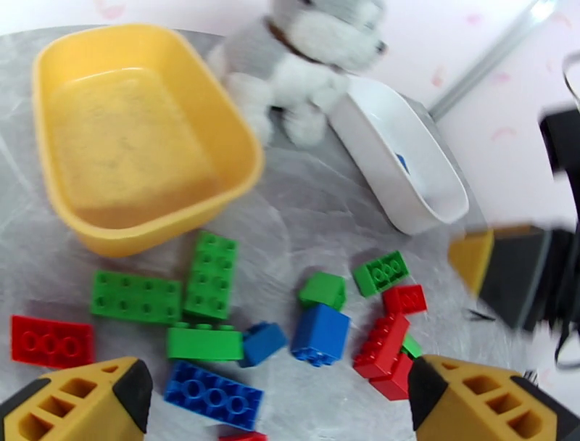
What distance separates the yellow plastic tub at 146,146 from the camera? about 25.6 centimetres
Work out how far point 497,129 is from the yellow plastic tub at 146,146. about 72.6 centimetres
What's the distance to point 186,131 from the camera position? about 28.3 centimetres
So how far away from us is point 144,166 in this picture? about 24.6 centimetres
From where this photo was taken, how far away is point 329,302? about 24.1 centimetres
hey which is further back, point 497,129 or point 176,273 point 497,129
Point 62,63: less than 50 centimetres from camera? yes
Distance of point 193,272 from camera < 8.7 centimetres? no
